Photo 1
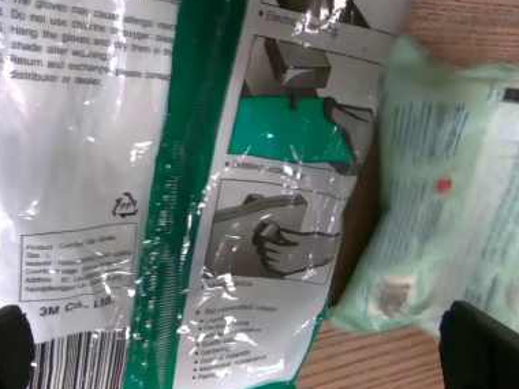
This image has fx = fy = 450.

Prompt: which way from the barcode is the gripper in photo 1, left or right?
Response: right

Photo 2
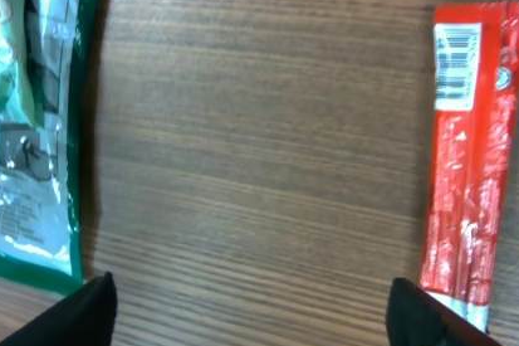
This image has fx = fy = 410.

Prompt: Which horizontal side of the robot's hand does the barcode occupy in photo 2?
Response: right

